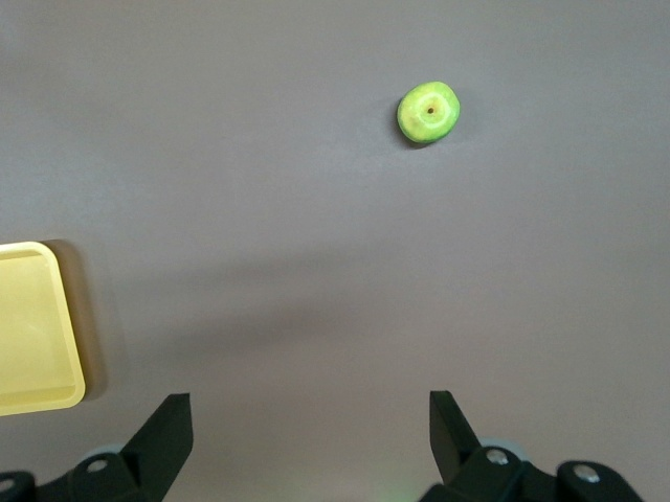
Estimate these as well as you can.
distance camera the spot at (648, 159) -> Approx. 0.593 m.
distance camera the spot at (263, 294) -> Approx. 0.628 m.
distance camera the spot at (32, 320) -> Approx. 0.632 m.
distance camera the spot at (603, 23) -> Approx. 0.565 m.
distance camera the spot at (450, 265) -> Approx. 0.620 m.
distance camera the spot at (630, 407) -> Approx. 0.653 m.
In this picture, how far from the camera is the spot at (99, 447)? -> Approx. 0.670 m.
